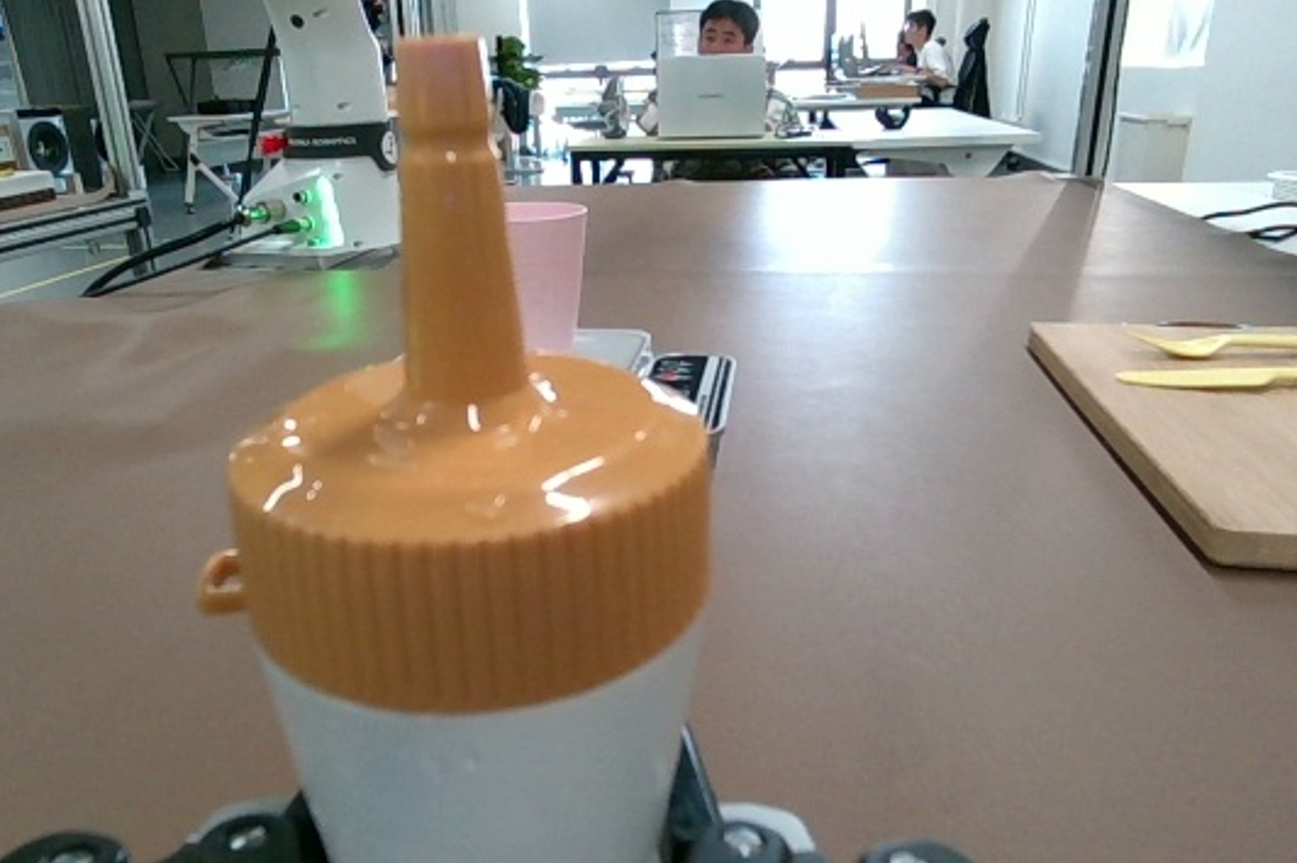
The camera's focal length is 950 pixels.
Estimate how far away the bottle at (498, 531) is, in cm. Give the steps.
True size ≈ 5.0 cm
Endpoints: (229, 492), (711, 562)
Size in the image = √((711 - 229)² + (562 - 492)²) = 487 px
Distance from the camera = focal length · true size / size in the image = 950 · 5.0 / 487 = 9.8 cm
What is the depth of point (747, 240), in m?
1.128
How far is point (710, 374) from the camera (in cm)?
57.0
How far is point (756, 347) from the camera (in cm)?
69.6
